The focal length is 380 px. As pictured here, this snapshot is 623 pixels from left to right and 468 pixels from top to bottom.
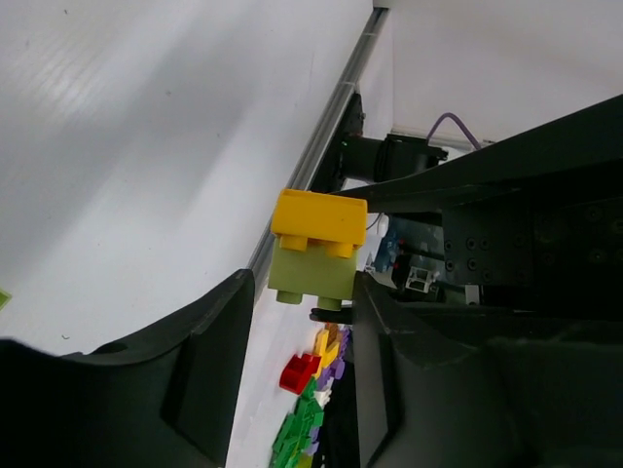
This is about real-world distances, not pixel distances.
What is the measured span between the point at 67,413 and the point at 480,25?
73.8 centimetres

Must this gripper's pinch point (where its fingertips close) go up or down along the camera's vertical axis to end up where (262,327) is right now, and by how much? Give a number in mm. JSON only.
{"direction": "down", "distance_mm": 90}

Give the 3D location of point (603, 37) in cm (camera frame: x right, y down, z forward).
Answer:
(43.5, -29.8, 56.5)

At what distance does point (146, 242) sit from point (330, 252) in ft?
0.558

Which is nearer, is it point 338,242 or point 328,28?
point 338,242

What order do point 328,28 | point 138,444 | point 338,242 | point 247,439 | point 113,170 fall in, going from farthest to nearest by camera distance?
point 247,439 > point 328,28 > point 113,170 > point 338,242 > point 138,444

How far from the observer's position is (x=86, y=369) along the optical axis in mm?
46

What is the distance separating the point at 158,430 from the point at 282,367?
539 mm

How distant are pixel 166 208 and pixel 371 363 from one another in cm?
21.7

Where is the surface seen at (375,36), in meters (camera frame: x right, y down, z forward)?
(0.102, -0.322, 0.609)

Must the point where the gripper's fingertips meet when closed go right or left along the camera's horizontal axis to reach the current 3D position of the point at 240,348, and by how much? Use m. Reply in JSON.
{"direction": "left", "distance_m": 0.019}

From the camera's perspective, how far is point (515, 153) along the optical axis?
5.41 inches

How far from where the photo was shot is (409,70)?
73.2cm

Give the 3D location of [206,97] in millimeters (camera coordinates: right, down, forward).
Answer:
(-77, -103, 280)

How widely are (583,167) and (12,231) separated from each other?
0.236 m

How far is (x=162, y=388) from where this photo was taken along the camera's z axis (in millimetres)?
68

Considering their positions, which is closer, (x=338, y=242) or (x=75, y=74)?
(x=338, y=242)

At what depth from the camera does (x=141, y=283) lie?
26.2cm

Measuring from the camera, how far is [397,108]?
82.6cm

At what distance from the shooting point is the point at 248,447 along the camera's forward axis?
0.521 metres

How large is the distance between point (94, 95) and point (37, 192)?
58mm

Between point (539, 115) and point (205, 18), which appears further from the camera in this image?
point (539, 115)

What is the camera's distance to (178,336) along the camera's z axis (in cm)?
8.3

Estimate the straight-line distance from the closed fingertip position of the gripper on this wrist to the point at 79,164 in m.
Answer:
0.138

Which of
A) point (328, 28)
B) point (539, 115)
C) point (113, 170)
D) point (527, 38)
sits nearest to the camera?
point (113, 170)

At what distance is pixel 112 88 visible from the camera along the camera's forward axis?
20.7 centimetres

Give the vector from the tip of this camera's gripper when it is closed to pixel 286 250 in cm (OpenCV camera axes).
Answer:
(-0.3, -1.2, -0.8)
